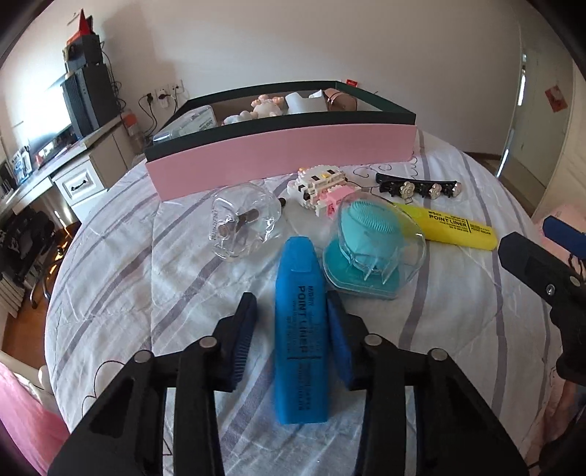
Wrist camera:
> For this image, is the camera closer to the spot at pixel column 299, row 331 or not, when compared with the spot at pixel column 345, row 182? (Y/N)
Y
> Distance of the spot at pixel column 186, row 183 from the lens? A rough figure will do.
19 cm
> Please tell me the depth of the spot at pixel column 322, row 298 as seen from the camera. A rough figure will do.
11 cm
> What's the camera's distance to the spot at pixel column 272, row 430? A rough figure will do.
7 cm
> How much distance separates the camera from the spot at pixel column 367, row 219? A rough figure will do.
12 cm
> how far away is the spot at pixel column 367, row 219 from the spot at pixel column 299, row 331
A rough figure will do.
7 cm
